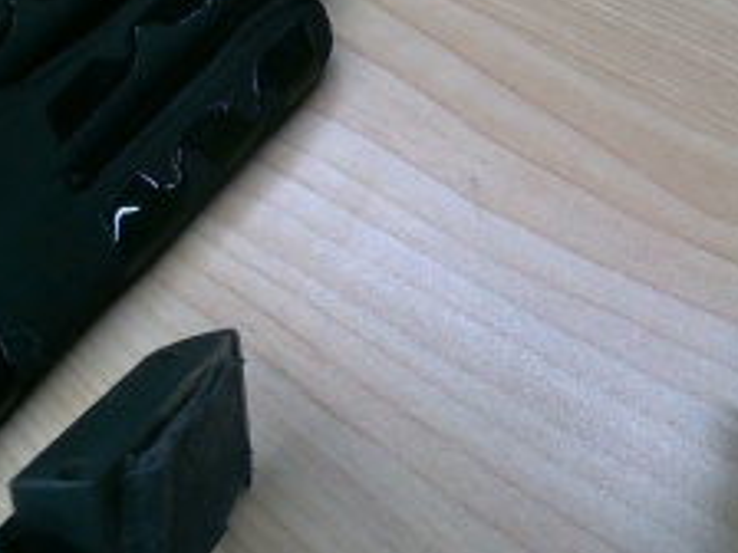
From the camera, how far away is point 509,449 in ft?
0.336

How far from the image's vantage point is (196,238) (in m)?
0.129

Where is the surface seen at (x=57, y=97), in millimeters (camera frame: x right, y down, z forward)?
(-53, -31, 132)

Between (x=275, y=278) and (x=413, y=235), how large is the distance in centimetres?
2.4

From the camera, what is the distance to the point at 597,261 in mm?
118

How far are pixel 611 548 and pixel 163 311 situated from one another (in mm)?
79

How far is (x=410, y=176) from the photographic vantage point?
5.18 inches

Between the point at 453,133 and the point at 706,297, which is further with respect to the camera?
the point at 453,133

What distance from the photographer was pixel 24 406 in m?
0.115

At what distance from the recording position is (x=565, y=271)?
11.7 cm

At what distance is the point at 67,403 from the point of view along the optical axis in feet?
0.376

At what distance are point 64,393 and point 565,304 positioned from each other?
0.080 m

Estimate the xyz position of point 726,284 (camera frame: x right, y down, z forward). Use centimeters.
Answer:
(5.9, 0.1, 11.3)

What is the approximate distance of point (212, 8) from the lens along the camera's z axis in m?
0.142

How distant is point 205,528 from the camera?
7.8 cm

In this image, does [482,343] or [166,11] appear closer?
[482,343]

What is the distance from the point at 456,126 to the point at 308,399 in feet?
0.197

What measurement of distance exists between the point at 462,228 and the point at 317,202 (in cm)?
2.6

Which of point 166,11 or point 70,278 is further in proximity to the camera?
point 166,11

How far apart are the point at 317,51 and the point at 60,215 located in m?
0.056

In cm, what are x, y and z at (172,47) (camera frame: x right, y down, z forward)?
(-3.5, -4.1, 13.7)
